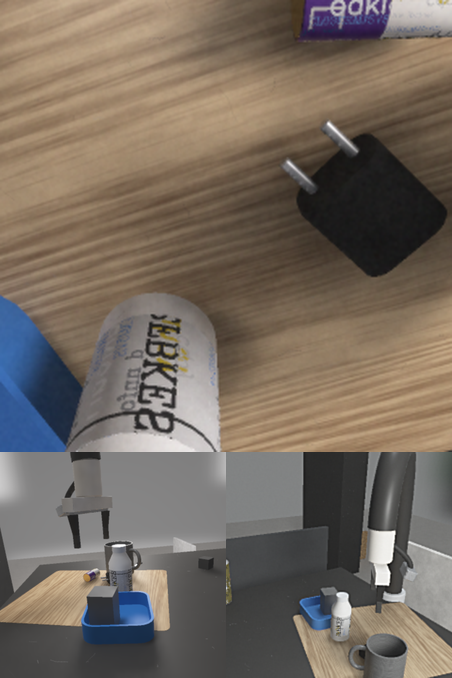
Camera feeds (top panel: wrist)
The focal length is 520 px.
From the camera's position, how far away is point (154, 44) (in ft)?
0.581

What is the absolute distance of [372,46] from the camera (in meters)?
0.181

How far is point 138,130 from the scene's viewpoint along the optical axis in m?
0.190

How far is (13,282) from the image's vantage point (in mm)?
216

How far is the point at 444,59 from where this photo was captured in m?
0.184

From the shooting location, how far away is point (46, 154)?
19.3 centimetres

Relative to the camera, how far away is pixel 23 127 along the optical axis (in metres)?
0.188

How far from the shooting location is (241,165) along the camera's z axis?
198 mm

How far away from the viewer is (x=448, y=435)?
10.28 inches
